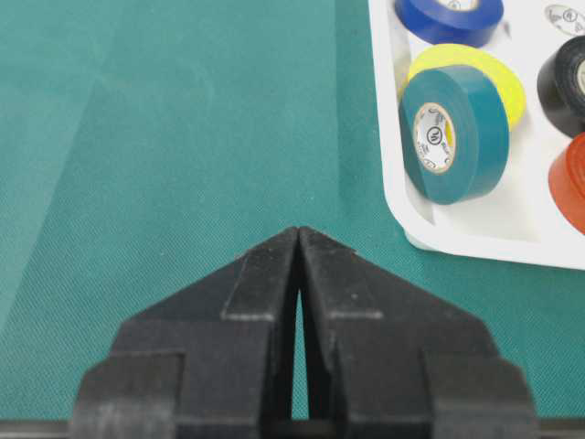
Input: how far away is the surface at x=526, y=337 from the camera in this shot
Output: 0.271 metres.
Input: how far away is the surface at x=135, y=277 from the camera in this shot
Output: 0.263 metres.
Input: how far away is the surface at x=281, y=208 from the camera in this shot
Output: 0.294 metres.
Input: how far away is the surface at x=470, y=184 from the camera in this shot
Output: 0.262 metres.
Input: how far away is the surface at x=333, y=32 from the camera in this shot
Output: 0.376 metres.
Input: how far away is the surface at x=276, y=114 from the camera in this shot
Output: 0.330 metres.
